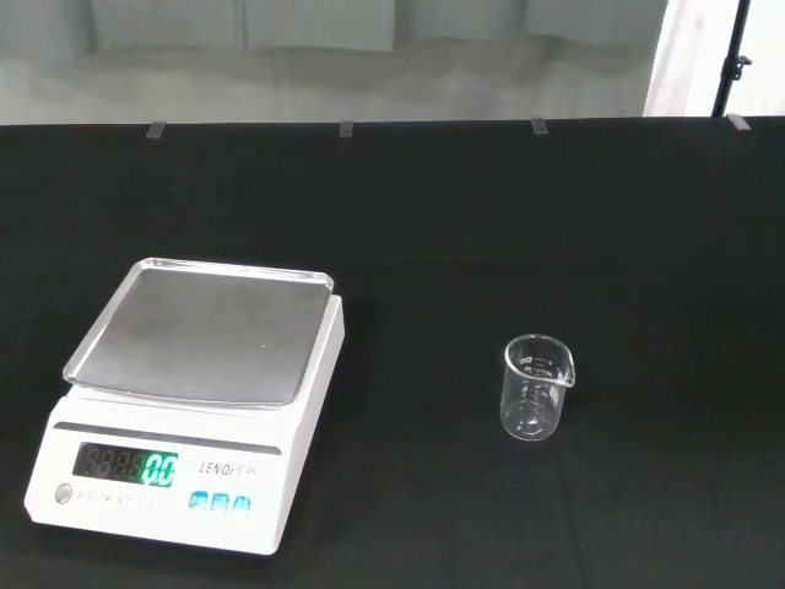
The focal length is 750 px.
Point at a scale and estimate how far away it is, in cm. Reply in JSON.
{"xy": [190, 405], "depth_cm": 57.1}
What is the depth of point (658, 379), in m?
0.675
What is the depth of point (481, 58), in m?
1.308
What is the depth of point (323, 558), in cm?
53.8
